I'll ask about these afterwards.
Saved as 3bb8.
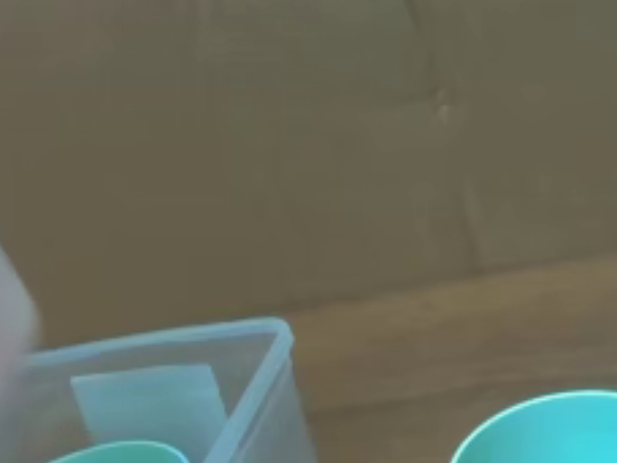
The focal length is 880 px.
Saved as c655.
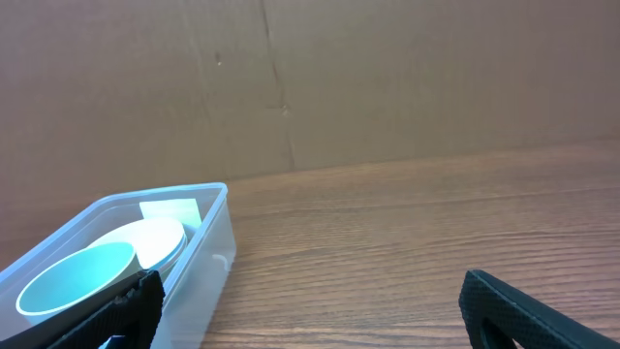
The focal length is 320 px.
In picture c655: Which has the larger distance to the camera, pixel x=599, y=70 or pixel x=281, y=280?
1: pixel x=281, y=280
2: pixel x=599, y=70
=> 2
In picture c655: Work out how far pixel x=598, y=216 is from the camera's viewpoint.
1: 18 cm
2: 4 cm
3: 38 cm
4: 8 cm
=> 3
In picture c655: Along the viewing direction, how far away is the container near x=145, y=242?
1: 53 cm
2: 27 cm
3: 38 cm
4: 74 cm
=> 3
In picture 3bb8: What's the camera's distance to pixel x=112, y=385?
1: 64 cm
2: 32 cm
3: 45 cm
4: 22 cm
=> 3
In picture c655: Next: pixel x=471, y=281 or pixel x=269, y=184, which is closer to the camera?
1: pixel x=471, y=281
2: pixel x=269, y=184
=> 1
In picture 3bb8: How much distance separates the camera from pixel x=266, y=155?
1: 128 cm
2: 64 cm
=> 2
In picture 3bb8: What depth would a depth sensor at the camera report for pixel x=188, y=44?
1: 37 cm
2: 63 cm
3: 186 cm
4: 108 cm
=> 2
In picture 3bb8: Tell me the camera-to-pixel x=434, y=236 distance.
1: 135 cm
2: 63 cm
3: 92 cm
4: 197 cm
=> 2
